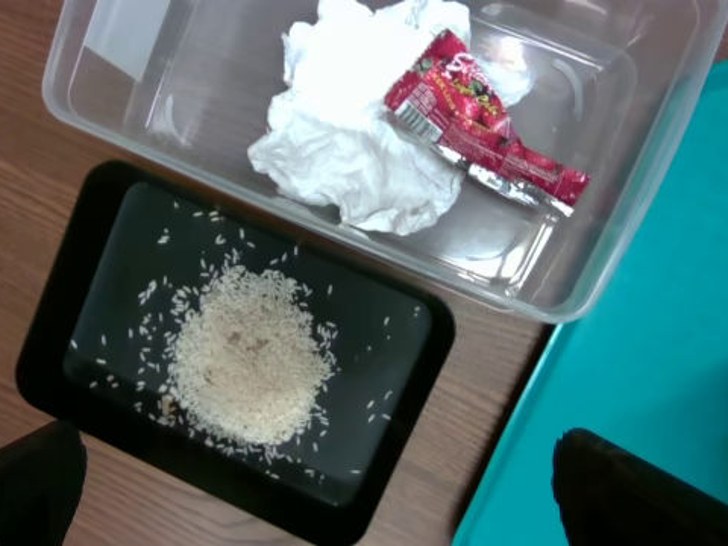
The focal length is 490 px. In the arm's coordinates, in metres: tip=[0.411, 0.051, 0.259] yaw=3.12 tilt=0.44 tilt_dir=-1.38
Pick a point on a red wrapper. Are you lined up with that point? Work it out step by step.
Red wrapper: pixel (443, 99)
Where the gripper would land: (355, 313)
Offset right in the picture ≈ 0.054 m
Offset up in the picture ≈ 0.141 m
Picture right, in the arm's axes = (cos(yaw), sin(yaw)) = (cos(3.12), sin(3.12)) = (-1.000, 0.022)
Picture up, in the arm's axes = (-sin(yaw), cos(yaw)) = (-0.022, -1.000)
Move = offset right × picture right + offset up × picture up = 0.054 × (-1.000, 0.022) + 0.141 × (-0.022, -1.000) = (-0.057, -0.140) m
Goal = tip + move = (0.411, 0.051) + (-0.057, -0.140) = (0.354, -0.089) m
Length of the move = √((-0.057)² + (-0.140)²) = 0.151 m
Lined up (within 0.02 m)? 0.151 ≥ 0.02, so no
